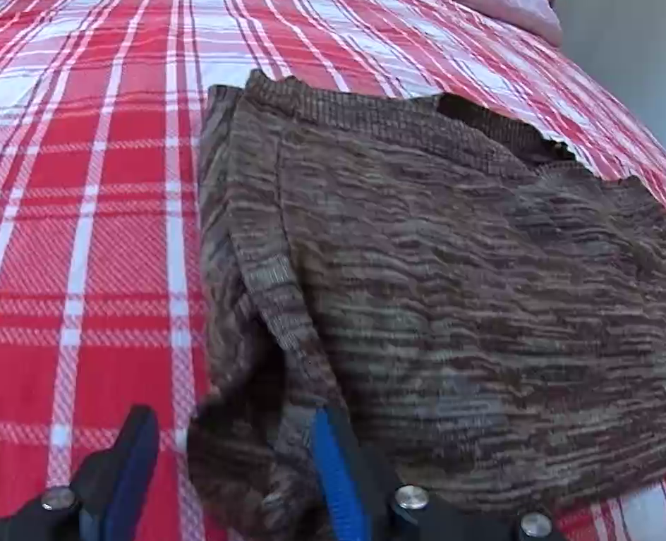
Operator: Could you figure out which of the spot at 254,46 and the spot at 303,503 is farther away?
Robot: The spot at 254,46.
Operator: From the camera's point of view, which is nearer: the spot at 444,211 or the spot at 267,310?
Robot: The spot at 267,310.
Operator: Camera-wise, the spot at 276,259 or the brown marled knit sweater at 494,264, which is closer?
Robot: The spot at 276,259.
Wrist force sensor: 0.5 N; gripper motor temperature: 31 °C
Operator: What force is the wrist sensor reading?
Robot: The wrist force sensor reads 0.5 N.
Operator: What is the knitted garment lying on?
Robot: A red and white plaid cloth
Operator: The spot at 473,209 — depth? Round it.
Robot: About 22 centimetres.
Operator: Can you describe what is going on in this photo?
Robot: A brown, streaky knit garment lies partly folded on a red and white plaid cloth. Dark gripper fingers with blue pads reach in from the bottom edge. Part of a pale pinkish item shows at the top right, beside a plain grey area.
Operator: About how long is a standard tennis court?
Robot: A standard tennis court is about 23.8 metres (78 feet) long.
